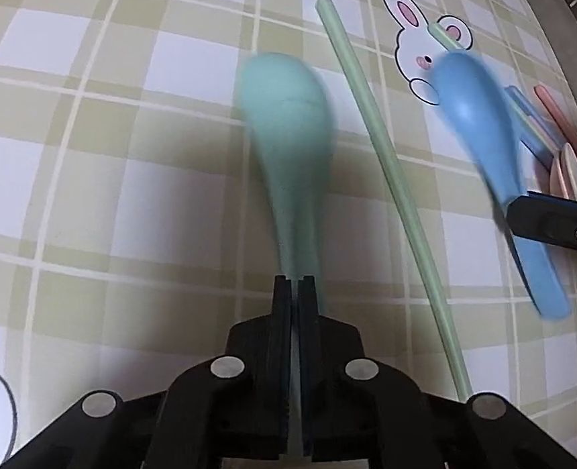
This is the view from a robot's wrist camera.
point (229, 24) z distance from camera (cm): 16.6
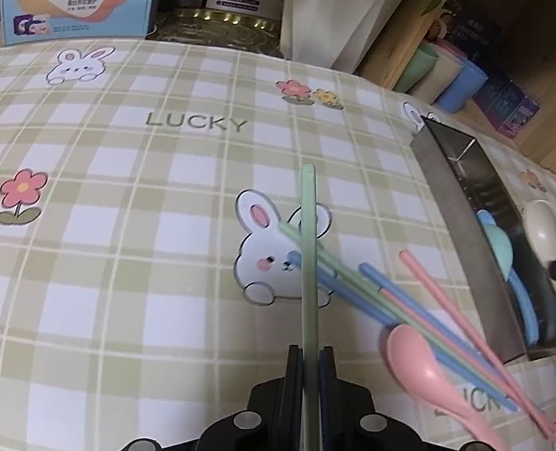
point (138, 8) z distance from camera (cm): 40.5
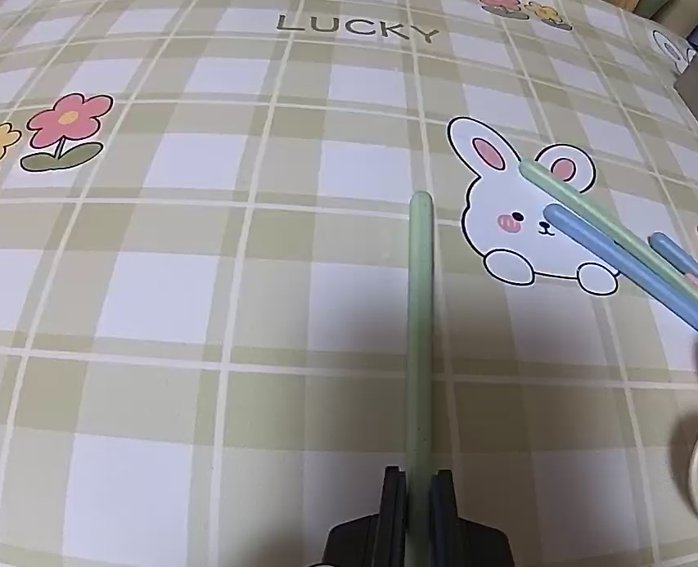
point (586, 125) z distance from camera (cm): 24.2
